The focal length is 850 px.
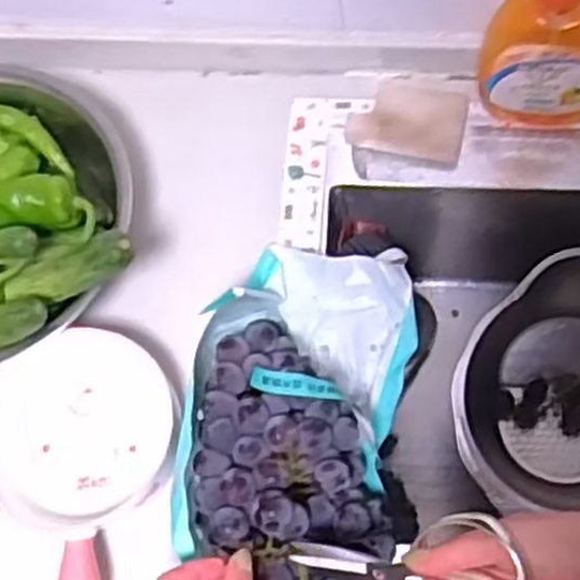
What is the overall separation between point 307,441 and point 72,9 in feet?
1.458

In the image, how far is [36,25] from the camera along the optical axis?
79.6 cm

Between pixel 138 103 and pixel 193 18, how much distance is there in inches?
3.68

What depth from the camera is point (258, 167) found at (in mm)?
762

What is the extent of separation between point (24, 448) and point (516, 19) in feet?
1.649

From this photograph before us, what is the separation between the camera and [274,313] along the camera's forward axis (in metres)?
0.701

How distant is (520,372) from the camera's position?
0.839 meters

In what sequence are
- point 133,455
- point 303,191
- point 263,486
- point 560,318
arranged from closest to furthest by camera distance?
point 263,486 → point 133,455 → point 303,191 → point 560,318

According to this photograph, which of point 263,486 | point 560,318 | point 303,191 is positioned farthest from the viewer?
point 560,318

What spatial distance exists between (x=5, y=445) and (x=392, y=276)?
0.324 meters

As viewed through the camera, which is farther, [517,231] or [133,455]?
[517,231]

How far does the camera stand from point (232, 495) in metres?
0.561

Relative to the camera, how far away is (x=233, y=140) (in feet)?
2.552

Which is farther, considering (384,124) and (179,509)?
(384,124)

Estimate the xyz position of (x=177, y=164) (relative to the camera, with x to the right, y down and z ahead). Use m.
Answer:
(-0.097, -0.109, 0.779)

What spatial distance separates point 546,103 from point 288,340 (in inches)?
11.58

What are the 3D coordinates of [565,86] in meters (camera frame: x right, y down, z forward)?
(0.225, -0.166, 0.693)

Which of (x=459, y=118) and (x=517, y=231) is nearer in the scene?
(x=459, y=118)

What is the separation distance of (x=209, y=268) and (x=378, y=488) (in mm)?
235

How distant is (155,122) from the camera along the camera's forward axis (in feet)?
2.608

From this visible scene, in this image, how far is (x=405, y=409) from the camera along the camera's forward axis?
2.868 ft

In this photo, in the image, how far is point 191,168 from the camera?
776mm

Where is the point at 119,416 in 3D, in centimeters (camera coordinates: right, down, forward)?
(-13.4, 10.2, 69.5)
